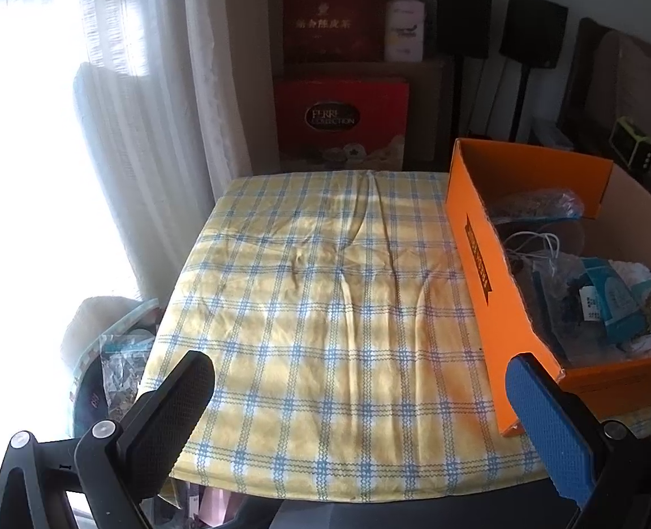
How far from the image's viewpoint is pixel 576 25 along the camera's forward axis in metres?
0.732

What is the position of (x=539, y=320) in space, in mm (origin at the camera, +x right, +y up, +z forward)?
(161, -44, 227)

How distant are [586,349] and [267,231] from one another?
340 mm

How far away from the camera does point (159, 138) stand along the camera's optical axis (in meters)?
0.438

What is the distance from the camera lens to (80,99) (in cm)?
32.1

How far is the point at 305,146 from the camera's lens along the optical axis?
29.92 inches

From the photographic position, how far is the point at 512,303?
198mm

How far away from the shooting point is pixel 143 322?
0.519m

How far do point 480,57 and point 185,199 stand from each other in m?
0.785

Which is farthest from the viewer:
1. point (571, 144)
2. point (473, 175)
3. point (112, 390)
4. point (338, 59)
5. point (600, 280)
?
point (571, 144)

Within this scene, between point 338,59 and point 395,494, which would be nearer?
point 395,494

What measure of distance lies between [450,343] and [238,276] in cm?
21.4

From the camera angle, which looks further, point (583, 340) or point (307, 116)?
point (307, 116)

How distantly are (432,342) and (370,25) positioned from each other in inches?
27.23

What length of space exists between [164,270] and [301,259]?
0.325m

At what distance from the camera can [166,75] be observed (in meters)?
0.387

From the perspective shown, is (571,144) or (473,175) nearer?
(473,175)

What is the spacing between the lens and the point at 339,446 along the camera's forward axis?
0.717 feet

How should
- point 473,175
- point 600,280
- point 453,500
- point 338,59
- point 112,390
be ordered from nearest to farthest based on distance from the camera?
point 453,500 < point 600,280 < point 473,175 < point 112,390 < point 338,59

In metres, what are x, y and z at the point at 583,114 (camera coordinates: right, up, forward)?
(0.853, 0.504, 0.851)

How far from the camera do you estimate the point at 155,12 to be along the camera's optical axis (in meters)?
0.317

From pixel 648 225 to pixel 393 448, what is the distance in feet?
1.265

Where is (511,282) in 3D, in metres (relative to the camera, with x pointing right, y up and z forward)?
(0.117, -0.012, 0.198)
